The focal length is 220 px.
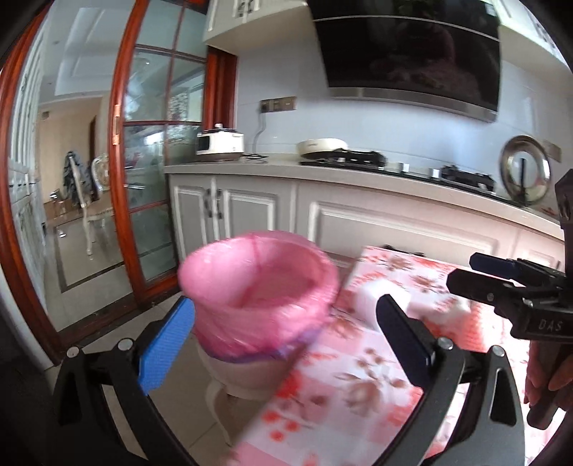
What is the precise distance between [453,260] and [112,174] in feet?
4.869

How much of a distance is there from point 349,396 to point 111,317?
142.0 cm

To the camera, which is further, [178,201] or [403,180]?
[178,201]

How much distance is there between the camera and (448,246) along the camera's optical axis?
511 millimetres

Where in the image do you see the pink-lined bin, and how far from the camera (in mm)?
(259, 286), 469 mm

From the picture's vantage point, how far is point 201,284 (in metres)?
0.375

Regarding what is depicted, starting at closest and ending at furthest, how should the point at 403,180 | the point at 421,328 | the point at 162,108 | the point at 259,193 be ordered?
the point at 421,328 < the point at 403,180 < the point at 259,193 < the point at 162,108

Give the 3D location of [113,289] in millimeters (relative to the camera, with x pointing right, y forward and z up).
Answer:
(-1280, 1240, -394)

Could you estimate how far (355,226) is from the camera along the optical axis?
0.647 m

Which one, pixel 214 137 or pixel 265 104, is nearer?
pixel 214 137

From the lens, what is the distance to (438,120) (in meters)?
0.809

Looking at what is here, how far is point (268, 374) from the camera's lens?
27.9 centimetres

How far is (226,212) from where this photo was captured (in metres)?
0.902

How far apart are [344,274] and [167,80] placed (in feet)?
4.806

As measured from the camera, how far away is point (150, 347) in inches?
2.58

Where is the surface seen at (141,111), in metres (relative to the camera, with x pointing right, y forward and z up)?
(-0.830, 0.921, 0.714)

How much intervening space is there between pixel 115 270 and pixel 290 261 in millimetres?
1837

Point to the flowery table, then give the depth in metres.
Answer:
[358,387], 0.210 metres

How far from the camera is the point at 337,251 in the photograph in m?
0.706
